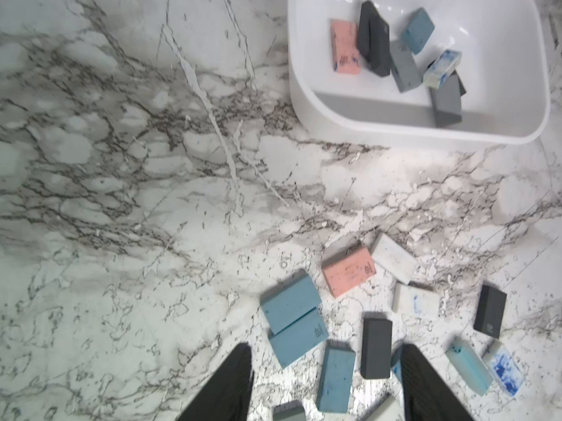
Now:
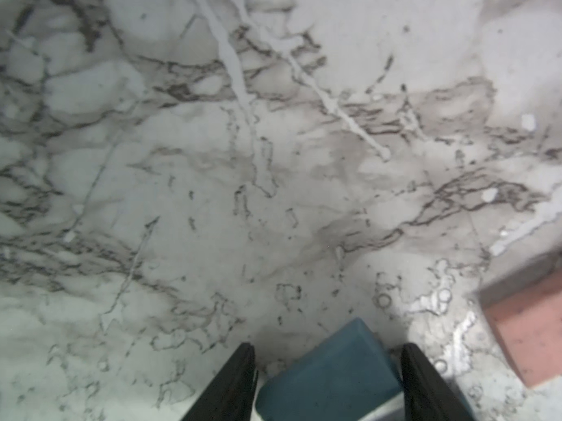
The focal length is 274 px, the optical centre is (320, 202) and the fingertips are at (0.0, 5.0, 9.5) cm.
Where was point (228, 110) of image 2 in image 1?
[227, 181]
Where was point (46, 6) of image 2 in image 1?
[155, 131]
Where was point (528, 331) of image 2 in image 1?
[334, 273]
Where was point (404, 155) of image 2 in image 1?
[294, 206]
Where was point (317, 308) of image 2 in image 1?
[255, 266]
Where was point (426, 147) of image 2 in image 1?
[302, 204]
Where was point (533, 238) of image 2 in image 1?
[339, 241]
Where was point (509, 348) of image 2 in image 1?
[328, 280]
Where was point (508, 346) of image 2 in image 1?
[328, 279]
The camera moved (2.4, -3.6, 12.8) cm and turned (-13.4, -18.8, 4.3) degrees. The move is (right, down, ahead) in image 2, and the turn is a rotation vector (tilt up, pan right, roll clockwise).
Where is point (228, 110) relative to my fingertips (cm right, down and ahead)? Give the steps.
Match in image 1: (227, 181)
Lens distortion: small
With the camera's turn undone = (227, 181) rotated by (13.4, 18.8, -4.3) degrees = (315, 120)
Parallax in x = 315 - 228 = 87 px
Pixels from centre = 315 - 320 = -5 px
Depth = (focal length * move right - pixels from centre * move ahead) / parallax = (274 * 2.4 - (-5) * 12.8) / 87 = (657.6 - (-64)) / 87 = 721.6 / 87 = 8.3 cm
Right of the camera: about -2.8 cm
Down from the camera: about -2.6 cm
From the fingertips = (right, down, depth) - fingertips = (-2.8, -2.6, 8.3) - (0.0, 5.0, 9.5) = (-2.8, -7.6, -1.2) cm
Is that point where the fingertips would close? no
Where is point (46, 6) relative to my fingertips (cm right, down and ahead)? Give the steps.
Match in image 1: (155, 131)
Lens distortion: small
With the camera's turn undone = (155, 131) rotated by (13.4, 18.8, -4.3) degrees = (246, 81)
Parallax in x = 246 - 46 = 200 px
Pixels from centre = 246 - 320 = -74 px
Depth = (focal length * move right - pixels from centre * move ahead) / parallax = (274 * 2.4 - (-74) * 12.8) / 200 = (657.6 - (-947.2)) / 200 = 1604.8 / 200 = 8.0 cm
Right of the camera: about -8.1 cm
Down from the camera: about -5.4 cm
From the fingertips = (right, down, depth) - fingertips = (-8.1, -5.4, 8.0) - (0.0, 5.0, 9.5) = (-8.1, -10.4, -1.5) cm
Is that point where the fingertips would close? no
